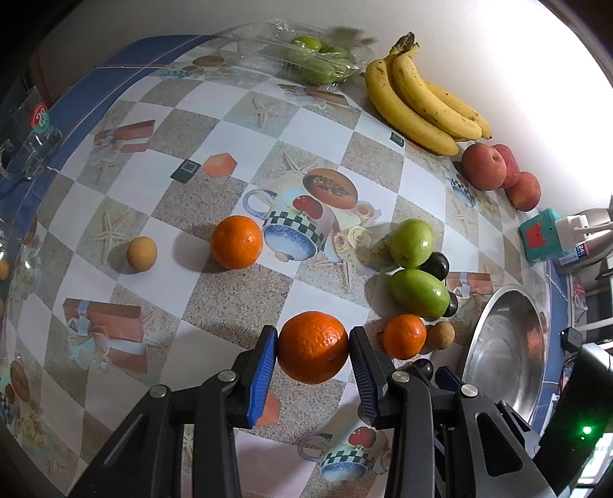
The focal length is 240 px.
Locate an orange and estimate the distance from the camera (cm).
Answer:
[312, 353], 10.6 cm

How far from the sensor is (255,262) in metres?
0.176

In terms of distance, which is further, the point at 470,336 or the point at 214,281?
the point at 470,336

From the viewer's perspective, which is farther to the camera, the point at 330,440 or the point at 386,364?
the point at 330,440

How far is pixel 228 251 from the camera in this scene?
0.144 metres

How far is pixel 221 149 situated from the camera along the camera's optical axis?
0.628ft

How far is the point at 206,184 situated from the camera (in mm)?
180

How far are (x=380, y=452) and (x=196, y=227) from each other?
0.251m

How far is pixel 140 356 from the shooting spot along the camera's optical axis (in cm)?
13.4

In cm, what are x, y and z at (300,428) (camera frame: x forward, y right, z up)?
(15.0, -0.7, -12.0)

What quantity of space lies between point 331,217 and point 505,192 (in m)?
0.391

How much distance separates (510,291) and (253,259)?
281 millimetres

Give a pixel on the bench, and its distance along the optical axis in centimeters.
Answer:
(238, 299), 16.6 centimeters

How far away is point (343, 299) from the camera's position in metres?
0.185

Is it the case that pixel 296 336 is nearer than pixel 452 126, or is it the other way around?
pixel 296 336

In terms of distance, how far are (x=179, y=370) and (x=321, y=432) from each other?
4.62 inches

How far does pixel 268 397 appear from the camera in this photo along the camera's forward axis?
151mm

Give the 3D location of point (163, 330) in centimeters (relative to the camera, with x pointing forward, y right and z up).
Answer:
(14.5, -10.9, -4.5)

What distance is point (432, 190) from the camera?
0.242 m
